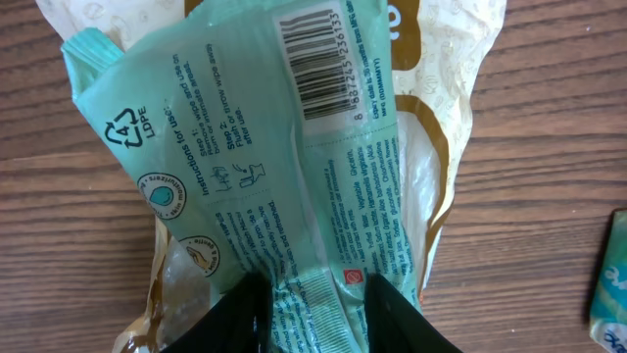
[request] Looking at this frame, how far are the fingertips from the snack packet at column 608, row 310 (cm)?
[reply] 16.4 cm
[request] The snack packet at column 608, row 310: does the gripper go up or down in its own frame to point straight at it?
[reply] down
